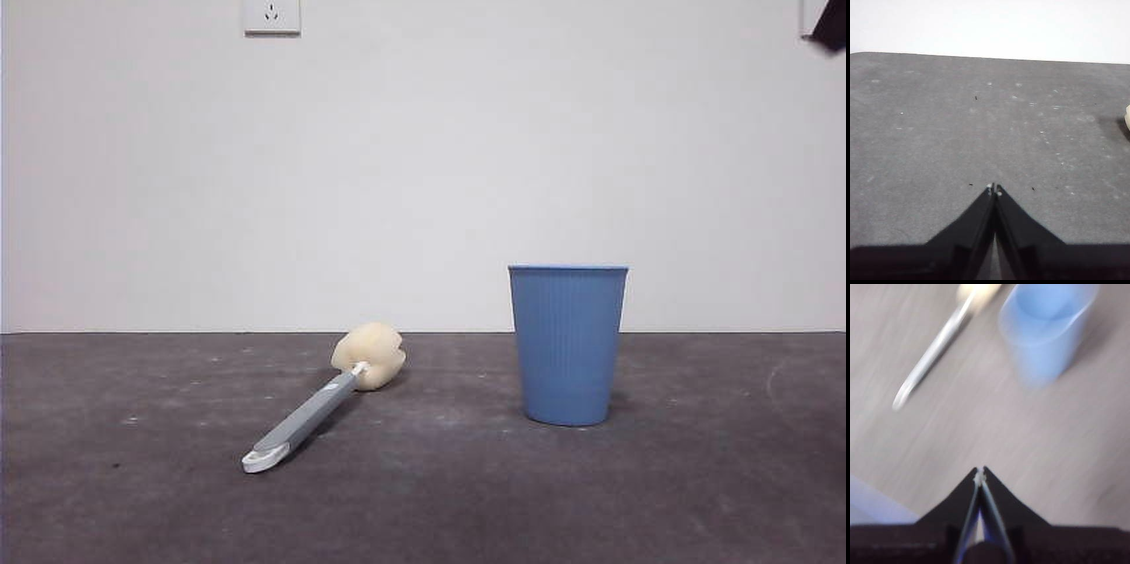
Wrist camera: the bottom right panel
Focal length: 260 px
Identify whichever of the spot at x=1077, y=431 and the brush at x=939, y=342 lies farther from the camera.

The brush at x=939, y=342

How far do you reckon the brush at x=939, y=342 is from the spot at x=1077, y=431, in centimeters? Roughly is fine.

26 centimeters

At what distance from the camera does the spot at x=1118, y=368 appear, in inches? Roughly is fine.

14 inches

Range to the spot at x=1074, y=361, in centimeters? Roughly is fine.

37 centimeters

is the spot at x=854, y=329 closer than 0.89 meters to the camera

Yes

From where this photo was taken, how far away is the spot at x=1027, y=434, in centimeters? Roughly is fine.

34 centimeters

